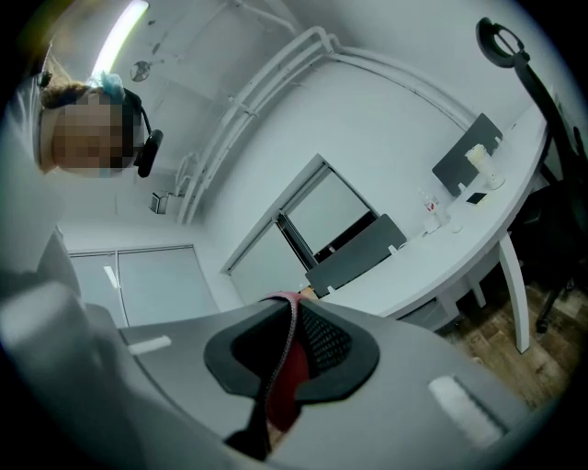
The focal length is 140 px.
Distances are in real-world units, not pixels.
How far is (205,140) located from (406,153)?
8.665ft

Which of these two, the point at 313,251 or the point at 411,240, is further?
the point at 313,251

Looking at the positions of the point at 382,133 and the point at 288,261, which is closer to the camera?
the point at 382,133

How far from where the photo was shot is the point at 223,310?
162.7 centimetres

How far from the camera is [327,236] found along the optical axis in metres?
1.30

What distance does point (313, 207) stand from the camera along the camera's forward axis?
1.36m

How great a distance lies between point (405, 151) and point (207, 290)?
263.5 centimetres

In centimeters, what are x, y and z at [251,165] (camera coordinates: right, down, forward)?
(-55.8, -82.4, 156.2)

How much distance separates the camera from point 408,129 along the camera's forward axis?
0.74m

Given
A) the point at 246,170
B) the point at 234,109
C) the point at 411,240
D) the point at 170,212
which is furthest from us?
the point at 170,212

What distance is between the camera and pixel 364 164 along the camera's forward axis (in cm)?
93.5

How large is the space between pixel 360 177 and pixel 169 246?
250.3cm

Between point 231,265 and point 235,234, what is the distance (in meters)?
0.58

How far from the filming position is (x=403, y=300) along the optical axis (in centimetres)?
34.3

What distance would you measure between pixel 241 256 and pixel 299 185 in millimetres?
1256

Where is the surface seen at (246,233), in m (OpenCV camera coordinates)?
(-0.595, 0.009, 1.594)

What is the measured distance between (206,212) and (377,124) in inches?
104.03

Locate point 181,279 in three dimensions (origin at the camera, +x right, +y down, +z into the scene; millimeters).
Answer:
(-1552, 629, 1504)

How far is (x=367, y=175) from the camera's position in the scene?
930 mm

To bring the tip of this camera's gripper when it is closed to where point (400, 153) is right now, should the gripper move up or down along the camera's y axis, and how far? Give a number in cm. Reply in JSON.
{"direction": "up", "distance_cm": 63.1}

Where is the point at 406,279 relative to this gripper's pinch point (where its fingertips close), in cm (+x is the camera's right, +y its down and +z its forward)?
(47.0, 14.5, 37.6)

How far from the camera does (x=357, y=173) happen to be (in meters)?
0.96

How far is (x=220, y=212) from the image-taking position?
1918mm

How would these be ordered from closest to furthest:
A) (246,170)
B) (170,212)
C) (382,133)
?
(382,133) → (246,170) → (170,212)

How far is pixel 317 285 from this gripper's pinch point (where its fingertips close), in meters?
1.06

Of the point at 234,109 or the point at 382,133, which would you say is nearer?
the point at 382,133

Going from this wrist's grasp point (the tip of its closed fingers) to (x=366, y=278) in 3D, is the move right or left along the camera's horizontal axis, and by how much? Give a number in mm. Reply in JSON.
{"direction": "right", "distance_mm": 448}
